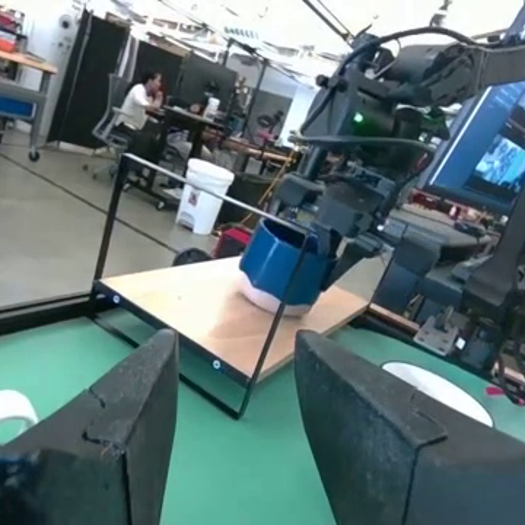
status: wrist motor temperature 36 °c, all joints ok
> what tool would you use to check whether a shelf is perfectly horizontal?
a spirit level
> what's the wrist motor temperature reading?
the wrist motor is at 36 °c.
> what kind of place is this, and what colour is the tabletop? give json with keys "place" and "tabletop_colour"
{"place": "robotics lab or workshop", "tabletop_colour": "green"}
> How far past the fingertips, in the pointing direction, is the dark blue coffee mug near <283, 263> (m)?
0.414 meters
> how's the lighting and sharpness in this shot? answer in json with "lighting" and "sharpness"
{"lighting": "bright indoor light, blown out near the ceiling", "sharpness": "a bit soft"}
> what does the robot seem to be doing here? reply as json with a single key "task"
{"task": "placing or picking up a blue cup on a small wooden shelf"}
